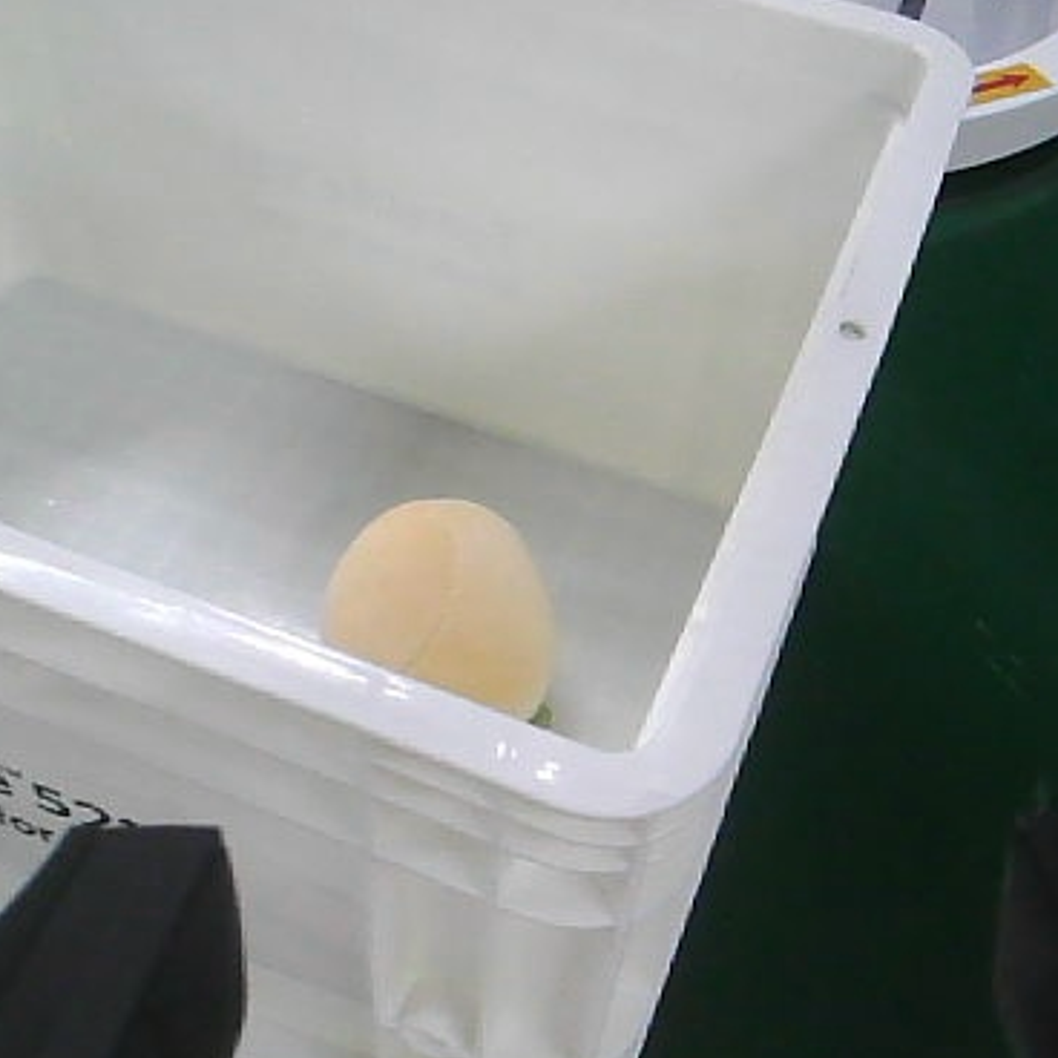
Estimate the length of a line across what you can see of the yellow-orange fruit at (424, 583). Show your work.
Physical size: about 6.8 cm
Edges: (345, 553), (552, 631)
Size in pixels = sqrt((552 - 345)^2 + (631 - 553)^2) = 221 px
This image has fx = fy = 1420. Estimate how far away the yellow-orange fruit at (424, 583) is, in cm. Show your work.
Distance from the camera = focal length * physical size / size in pixels = 1420 * 6.8 / 221 = 43.7 cm
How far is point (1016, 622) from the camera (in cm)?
53.9
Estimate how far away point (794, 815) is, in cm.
47.0
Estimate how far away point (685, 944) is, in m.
0.432
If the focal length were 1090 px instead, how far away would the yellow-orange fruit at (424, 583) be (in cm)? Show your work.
Distance from the camera = focal length * physical size / size in pixels = 1090 * 6.8 / 221 = 33.5 cm
